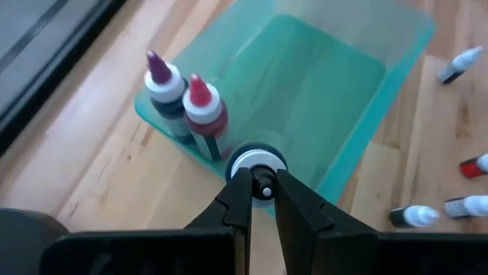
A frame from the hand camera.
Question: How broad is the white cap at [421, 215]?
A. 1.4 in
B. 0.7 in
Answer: B

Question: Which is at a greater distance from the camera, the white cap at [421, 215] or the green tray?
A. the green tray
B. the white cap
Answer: A

